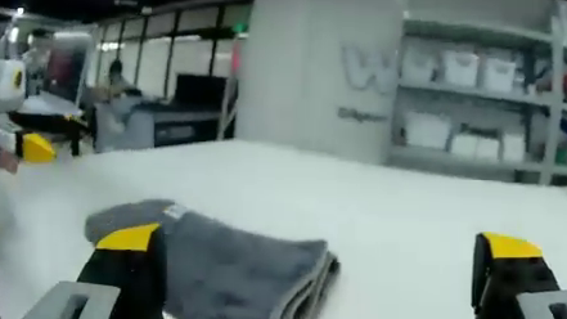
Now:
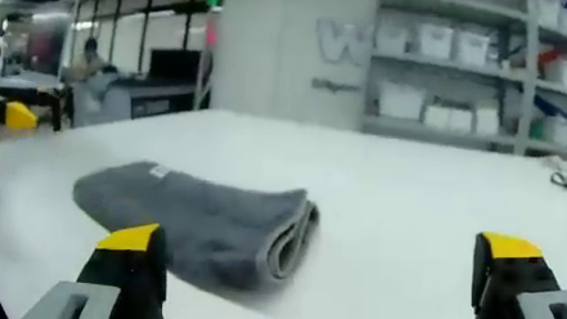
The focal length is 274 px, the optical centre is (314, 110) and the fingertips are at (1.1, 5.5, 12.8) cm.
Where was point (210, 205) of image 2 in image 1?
[225, 252]
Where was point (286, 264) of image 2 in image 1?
out of view
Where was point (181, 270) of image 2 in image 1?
out of view
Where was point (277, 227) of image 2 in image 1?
[293, 285]
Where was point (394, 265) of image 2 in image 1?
out of view
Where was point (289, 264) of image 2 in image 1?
out of view
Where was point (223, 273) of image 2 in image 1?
out of view
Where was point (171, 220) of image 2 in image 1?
[183, 265]
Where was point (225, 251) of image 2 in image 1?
[238, 306]
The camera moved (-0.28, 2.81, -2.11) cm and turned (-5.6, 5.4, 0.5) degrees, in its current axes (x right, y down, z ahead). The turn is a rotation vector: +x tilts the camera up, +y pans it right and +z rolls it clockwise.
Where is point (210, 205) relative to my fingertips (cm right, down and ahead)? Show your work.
In image 1: (225, 252)
Lens distortion: too large to triangulate
Depth by eye ≈ 33.2 cm
Right of the camera ≈ -14.0 cm
Down from the camera ≈ 12.7 cm
Offset = (right, down, depth) - fingertips = (-14.0, 12.7, 33.2) - (1.1, 5.5, 12.8) = (-15.1, 7.2, 20.4) cm
Would closing now pinch that exact spot? no
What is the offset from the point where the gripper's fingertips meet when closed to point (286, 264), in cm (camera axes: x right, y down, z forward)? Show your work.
In image 1: out of view, so can't triangulate
Depth by eye ≈ 24.6 cm
Right of the camera ≈ -2.9 cm
Down from the camera ≈ 15.7 cm
Offset = (right, down, depth) - fingertips = (-2.9, 15.7, 24.6) - (1.1, 5.5, 12.8) = (-4.0, 10.2, 11.8) cm
Would closing now pinch that exact spot? no
